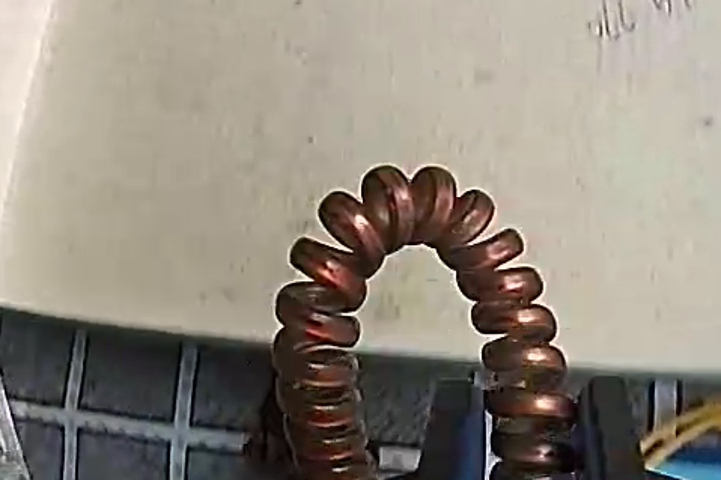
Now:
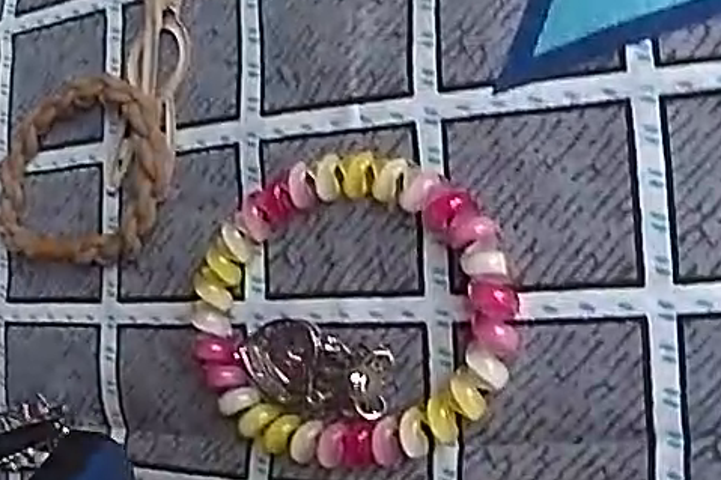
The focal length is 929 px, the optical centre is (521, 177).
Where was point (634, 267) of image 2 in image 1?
out of view
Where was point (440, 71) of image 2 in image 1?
out of view
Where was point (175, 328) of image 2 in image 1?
out of view
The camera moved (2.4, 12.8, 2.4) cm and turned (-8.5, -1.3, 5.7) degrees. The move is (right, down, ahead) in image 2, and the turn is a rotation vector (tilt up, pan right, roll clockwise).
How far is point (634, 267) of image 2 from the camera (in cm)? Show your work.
In image 1: out of view, so can't triangulate
Estimated depth ≈ 16.5 cm
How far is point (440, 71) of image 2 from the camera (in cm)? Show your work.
In image 1: out of view, so can't triangulate
Estimated depth ≈ 18.2 cm
